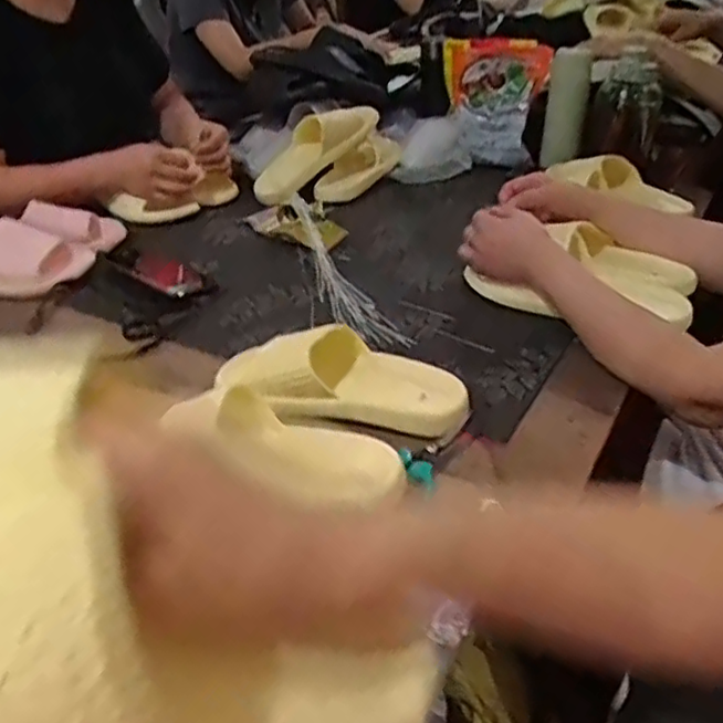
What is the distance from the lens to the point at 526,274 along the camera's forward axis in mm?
847

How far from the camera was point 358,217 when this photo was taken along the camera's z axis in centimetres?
119.6

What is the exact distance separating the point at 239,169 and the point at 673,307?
0.841 meters

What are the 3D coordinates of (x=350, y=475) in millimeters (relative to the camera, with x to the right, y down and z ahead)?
(-9, 95, 612)

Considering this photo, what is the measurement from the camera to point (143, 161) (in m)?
1.146

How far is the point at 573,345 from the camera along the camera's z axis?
82.3cm

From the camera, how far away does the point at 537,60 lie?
52.29 inches

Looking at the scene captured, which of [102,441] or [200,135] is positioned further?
[200,135]

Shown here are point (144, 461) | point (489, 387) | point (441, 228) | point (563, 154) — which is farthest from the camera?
point (563, 154)

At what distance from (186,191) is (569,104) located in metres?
0.727

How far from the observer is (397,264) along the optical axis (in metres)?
1.055

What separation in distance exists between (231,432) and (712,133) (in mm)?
1152

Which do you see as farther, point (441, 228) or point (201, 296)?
point (441, 228)

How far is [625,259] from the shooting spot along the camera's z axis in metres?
0.962

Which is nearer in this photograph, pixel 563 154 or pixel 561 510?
pixel 561 510

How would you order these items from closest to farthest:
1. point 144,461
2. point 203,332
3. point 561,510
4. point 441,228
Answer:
point 144,461 → point 561,510 → point 203,332 → point 441,228

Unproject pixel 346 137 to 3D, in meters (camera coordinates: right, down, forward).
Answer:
(-0.026, -0.389, 1.279)

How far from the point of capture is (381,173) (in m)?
1.243

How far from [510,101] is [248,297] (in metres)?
0.715

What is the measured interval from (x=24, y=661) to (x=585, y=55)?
1.372 meters

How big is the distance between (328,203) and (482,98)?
39.7 centimetres

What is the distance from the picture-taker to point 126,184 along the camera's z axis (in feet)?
3.807

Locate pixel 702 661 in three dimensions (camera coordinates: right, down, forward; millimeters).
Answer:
(138, 122, 299)
